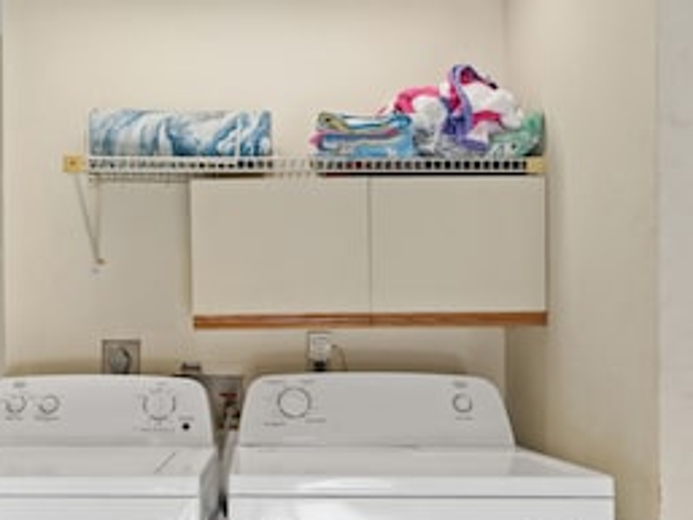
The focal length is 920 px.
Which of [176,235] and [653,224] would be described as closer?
[653,224]

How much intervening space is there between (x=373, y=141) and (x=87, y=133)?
2.53 feet

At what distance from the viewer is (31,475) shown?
5.38 feet

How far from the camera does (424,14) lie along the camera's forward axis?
272 cm

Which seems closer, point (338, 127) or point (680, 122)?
point (680, 122)

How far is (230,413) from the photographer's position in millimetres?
2515

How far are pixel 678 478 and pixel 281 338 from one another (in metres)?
1.19

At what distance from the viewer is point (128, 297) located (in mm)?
2554

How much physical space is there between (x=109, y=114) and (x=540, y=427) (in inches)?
54.0

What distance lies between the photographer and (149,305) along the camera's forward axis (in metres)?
2.56

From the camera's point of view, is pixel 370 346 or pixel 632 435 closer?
pixel 632 435

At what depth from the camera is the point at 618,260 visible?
1921mm

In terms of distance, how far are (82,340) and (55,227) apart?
331 millimetres

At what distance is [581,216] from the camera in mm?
2153

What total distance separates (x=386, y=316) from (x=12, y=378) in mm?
994

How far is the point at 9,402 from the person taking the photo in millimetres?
2249

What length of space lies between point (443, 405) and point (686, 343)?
0.76 m

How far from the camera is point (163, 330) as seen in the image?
2.56 meters

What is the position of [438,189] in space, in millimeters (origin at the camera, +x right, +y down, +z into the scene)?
(217, -166, 2338)

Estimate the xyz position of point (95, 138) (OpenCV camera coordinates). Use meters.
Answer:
(-0.64, -0.31, 2.33)

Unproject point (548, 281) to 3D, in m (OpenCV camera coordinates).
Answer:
(0.49, 0.06, 2.36)
